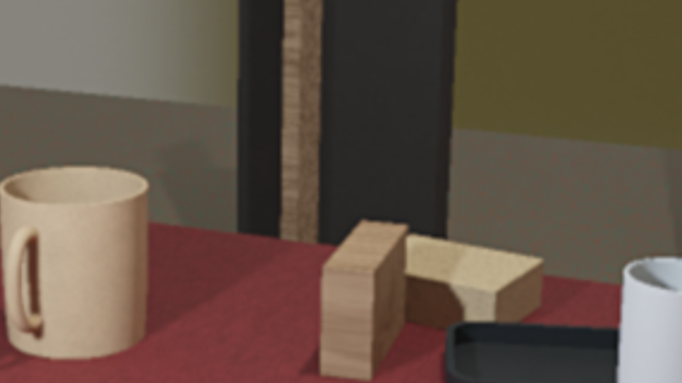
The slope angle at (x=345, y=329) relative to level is 90 degrees.
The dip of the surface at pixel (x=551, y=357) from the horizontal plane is 1 degree.
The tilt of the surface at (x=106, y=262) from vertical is 1 degree.
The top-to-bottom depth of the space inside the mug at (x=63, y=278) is 10.2 cm.
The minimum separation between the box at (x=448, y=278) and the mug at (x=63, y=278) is 15.5 cm.
